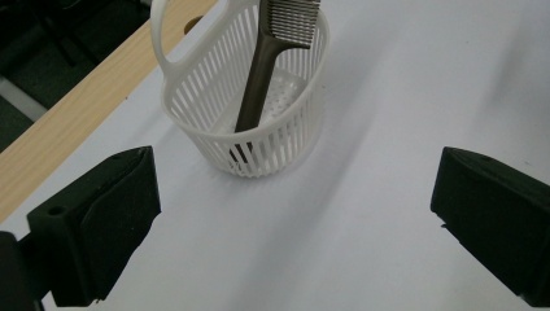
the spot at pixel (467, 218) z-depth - 0.079 m
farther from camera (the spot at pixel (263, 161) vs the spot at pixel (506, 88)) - the spot at pixel (506, 88)
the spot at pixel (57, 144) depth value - 0.320 m
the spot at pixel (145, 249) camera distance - 0.237 m
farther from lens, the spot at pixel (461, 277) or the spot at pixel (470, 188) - the spot at pixel (461, 277)
